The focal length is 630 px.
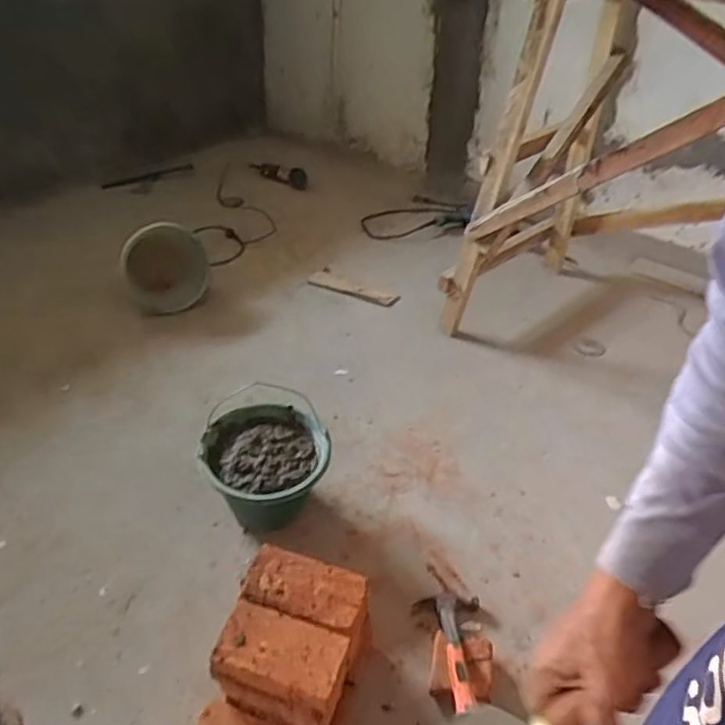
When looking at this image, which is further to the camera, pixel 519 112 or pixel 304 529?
pixel 519 112

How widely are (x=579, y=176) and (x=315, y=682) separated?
1200 mm

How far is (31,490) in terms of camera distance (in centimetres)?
128.5

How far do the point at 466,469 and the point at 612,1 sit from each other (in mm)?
1274

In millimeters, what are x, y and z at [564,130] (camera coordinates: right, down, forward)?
(558, -642, 1730)

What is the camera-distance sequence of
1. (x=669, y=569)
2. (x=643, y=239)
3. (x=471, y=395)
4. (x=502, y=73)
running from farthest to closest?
(x=502, y=73), (x=643, y=239), (x=471, y=395), (x=669, y=569)

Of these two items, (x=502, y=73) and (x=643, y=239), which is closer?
(x=643, y=239)

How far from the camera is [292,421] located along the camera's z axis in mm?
1322

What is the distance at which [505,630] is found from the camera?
1.183 metres

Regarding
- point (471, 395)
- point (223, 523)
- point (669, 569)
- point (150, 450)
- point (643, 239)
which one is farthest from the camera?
point (643, 239)

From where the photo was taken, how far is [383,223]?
7.751 feet

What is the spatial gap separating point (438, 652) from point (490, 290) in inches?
51.14

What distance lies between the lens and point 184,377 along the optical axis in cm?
159.1

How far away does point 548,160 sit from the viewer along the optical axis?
174.6cm

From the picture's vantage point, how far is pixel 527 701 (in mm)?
1032

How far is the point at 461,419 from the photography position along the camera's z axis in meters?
1.590

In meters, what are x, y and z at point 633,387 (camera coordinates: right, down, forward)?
(0.721, 0.066, 1.669)

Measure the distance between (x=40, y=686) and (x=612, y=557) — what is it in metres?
0.994

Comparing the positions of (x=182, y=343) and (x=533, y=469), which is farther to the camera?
(x=182, y=343)

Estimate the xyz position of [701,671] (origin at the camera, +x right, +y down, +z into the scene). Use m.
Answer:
(0.313, 0.285, 0.578)

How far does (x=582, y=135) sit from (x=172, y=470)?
1432mm

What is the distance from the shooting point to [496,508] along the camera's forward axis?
4.523ft

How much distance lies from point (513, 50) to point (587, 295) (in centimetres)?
113.8
